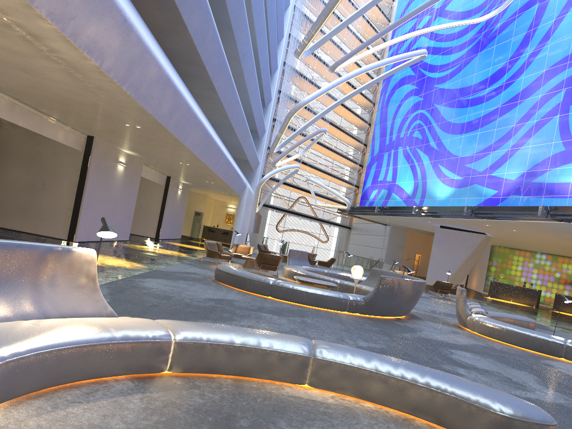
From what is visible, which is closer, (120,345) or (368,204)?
(120,345)

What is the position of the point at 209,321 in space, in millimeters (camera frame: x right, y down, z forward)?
(-1128, 1322, 7268)

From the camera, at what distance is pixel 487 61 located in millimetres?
28914

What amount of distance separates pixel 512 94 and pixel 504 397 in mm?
25864

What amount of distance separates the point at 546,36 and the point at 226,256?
19935mm

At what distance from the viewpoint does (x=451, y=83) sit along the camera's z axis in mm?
32087

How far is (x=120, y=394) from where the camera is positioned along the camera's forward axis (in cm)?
383

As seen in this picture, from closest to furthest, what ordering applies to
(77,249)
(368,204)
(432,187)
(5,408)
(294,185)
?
(5,408), (77,249), (432,187), (368,204), (294,185)

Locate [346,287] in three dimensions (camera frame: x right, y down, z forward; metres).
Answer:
(1.81, 1.71, 14.94)

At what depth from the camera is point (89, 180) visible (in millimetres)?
15978

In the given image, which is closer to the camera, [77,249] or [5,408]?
[5,408]

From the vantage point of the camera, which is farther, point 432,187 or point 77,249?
point 432,187

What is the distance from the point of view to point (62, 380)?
365 centimetres

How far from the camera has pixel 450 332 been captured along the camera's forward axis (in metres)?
11.1

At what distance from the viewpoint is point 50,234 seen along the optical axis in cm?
1582

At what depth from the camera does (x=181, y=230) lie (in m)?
31.8

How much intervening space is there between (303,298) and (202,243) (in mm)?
21789

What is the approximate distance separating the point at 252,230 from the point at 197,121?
103 ft

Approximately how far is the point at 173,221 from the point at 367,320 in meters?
20.4

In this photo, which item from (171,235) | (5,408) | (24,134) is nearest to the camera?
(5,408)

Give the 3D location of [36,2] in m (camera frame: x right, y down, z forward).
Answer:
(-2.82, -2.58, 5.58)

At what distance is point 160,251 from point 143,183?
9236 millimetres

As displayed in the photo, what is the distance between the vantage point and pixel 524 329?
35.2 feet
